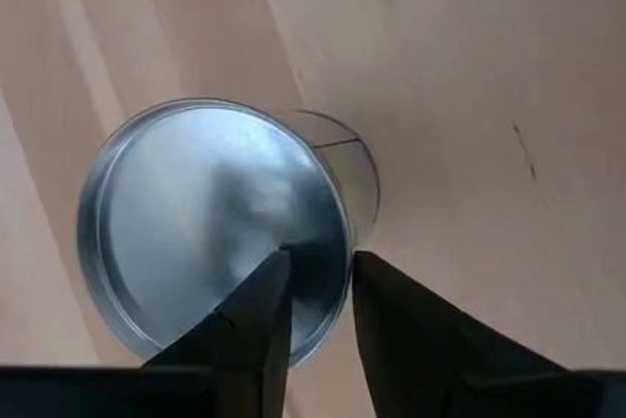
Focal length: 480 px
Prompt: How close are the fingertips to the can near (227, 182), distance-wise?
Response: The can near (227, 182) is located 30 mm from the end effector's fingertips.

